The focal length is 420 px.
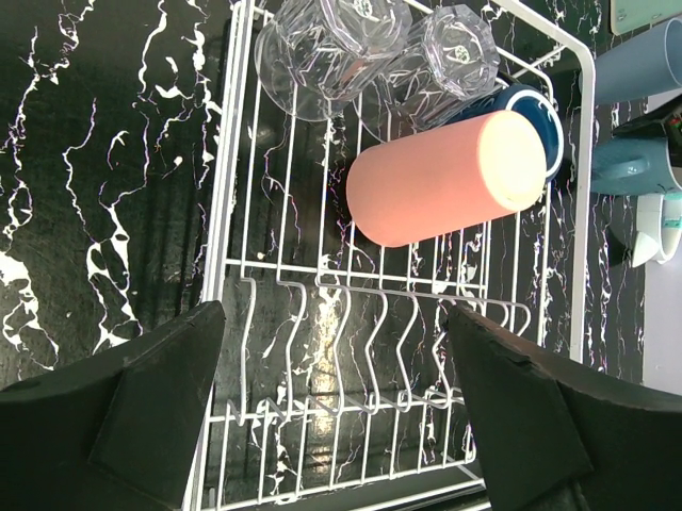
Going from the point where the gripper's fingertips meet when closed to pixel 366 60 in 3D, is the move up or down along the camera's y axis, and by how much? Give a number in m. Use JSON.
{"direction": "up", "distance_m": 0.139}

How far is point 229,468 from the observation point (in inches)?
12.02

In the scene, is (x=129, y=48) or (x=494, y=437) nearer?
(x=494, y=437)

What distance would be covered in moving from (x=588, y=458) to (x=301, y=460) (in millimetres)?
303

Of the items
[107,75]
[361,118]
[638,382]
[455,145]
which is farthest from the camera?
[638,382]

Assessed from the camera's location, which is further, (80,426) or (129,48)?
(129,48)

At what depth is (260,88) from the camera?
1.061ft

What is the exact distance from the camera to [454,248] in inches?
16.87

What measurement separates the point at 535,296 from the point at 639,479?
478mm

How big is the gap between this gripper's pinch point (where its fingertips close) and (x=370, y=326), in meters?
0.229

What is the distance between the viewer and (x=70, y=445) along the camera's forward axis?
6.4 cm

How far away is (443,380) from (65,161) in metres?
0.368

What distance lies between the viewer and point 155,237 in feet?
0.927

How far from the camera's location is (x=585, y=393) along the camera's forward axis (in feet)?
0.237

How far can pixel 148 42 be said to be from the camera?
28.2 centimetres

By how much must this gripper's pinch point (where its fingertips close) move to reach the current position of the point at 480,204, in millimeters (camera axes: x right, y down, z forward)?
(83, -51, 96)

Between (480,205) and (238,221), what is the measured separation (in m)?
0.173

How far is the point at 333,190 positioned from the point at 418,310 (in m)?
0.143

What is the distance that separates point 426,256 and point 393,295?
0.180 feet

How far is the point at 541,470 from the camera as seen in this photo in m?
0.083

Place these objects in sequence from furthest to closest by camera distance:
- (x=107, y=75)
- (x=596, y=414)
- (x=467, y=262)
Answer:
(x=467, y=262)
(x=107, y=75)
(x=596, y=414)

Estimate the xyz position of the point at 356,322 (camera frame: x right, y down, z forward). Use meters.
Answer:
(0.012, 0.055, 0.366)

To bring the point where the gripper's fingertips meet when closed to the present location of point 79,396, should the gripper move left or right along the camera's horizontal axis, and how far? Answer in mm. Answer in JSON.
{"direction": "left", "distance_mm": 41}

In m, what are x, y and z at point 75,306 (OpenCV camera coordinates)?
(-0.168, 0.029, 0.258)

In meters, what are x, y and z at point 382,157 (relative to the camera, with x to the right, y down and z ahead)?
(0.029, -0.076, 0.309)

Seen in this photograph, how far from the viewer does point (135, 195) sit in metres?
0.277

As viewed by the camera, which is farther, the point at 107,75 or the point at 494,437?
the point at 107,75
